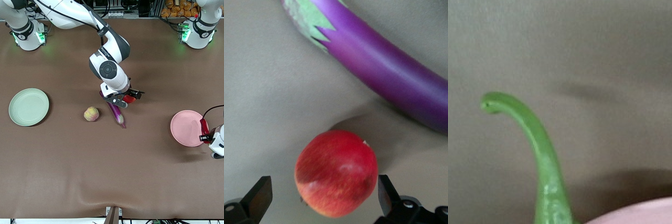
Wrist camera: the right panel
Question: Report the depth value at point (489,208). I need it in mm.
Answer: About 208 mm from the camera.

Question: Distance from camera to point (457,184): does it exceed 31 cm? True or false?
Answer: False.

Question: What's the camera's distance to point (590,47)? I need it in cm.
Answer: 18.6 cm from the camera.

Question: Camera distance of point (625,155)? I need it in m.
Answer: Roughly 0.193 m from the viewpoint.

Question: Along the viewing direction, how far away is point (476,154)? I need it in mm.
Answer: About 203 mm from the camera.

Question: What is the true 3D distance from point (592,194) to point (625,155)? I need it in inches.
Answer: They're about 1.0 in apart.

